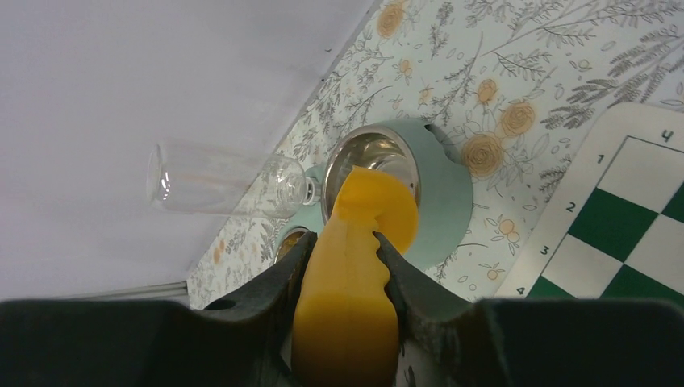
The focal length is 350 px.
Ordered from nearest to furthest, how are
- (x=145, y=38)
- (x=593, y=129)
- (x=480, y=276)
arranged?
(x=593, y=129) → (x=480, y=276) → (x=145, y=38)

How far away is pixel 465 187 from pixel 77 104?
0.466 metres

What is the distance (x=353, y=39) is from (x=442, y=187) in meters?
0.261

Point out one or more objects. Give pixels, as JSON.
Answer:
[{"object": "clear bottle", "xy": [226, 181]}]

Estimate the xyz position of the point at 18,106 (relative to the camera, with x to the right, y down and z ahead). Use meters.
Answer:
(-0.384, -0.108, 0.406)

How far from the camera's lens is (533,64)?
27.4cm

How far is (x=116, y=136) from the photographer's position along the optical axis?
48.7cm

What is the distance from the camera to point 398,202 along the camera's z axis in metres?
0.184

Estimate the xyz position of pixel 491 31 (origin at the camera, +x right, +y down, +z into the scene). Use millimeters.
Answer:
(128, -146, 303)

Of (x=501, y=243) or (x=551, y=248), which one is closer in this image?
(x=551, y=248)

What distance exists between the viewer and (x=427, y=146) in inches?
12.03

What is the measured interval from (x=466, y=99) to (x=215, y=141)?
0.397 metres

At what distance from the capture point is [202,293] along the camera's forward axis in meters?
0.838

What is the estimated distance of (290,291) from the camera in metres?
0.089

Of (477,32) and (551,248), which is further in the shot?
(477,32)

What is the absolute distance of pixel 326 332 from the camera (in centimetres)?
7.3

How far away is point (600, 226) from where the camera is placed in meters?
0.234

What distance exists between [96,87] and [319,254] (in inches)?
17.69
